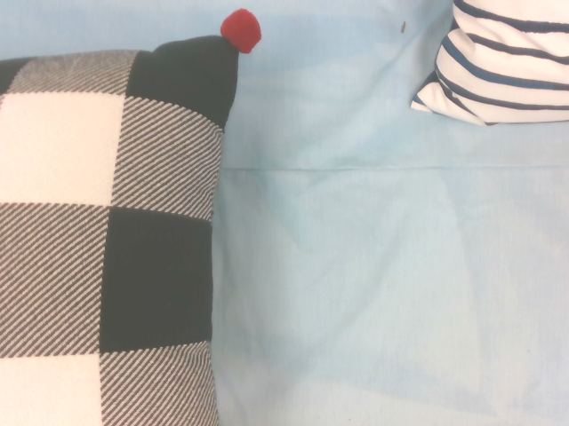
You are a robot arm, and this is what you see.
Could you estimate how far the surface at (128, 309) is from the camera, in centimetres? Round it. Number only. 22
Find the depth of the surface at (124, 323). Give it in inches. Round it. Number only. 9
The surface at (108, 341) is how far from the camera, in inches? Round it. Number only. 8
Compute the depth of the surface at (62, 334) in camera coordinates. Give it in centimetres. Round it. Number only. 21
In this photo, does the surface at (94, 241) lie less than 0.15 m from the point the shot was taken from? no
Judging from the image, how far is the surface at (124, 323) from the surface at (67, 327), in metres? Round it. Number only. 0.02
